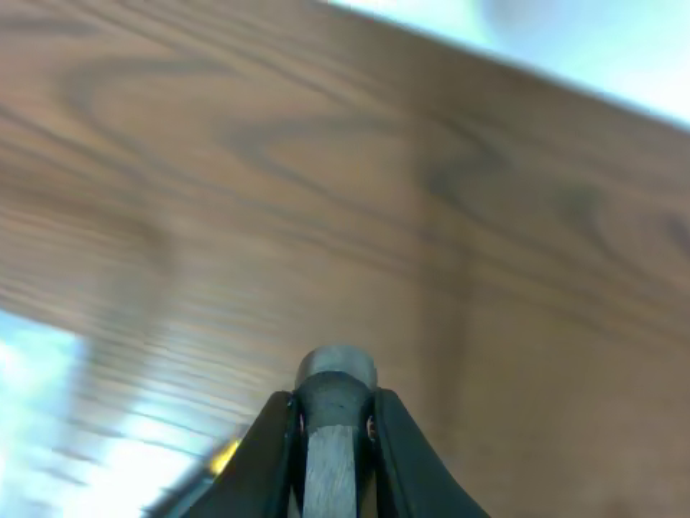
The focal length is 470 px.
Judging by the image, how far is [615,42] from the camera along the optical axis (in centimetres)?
31.4

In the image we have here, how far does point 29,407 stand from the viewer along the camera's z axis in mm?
265

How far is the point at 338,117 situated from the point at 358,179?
0.041 meters

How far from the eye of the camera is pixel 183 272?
0.918 ft

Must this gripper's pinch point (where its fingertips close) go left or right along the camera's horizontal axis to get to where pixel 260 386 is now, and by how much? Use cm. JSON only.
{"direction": "left", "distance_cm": 4.7}

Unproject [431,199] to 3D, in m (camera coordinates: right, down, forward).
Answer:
(0.055, -0.038, 0.303)

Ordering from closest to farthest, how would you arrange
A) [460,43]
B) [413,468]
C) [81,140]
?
1. [413,468]
2. [81,140]
3. [460,43]

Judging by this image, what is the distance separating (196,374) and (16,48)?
0.225 meters

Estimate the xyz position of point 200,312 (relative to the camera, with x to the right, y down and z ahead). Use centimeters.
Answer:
(-8.8, 3.3, 28.1)

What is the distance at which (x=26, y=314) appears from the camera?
0.872 feet

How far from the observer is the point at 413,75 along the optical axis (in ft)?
0.995

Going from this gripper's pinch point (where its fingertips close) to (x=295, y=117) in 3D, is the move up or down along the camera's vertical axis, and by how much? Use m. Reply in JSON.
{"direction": "up", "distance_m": 0.123}

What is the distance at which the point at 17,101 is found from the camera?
10.56 inches

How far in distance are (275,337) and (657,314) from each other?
0.845 ft

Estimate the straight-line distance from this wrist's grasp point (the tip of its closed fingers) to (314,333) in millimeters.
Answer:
196

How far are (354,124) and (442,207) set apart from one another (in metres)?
0.077

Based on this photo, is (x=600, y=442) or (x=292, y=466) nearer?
(x=292, y=466)

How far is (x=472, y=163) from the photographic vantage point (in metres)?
0.308

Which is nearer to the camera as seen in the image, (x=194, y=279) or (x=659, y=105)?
(x=194, y=279)

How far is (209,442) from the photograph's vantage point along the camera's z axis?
279 millimetres

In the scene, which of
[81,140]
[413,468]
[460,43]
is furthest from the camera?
[460,43]

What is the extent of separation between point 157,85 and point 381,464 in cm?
27.9

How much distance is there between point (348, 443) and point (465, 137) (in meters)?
0.268

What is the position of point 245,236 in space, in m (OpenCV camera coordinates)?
(-0.062, -0.014, 0.286)

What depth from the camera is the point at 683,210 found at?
328 mm

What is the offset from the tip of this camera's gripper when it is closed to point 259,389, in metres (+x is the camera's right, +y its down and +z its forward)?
(-0.048, 0.045, 0.190)

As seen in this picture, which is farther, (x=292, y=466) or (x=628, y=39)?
(x=628, y=39)
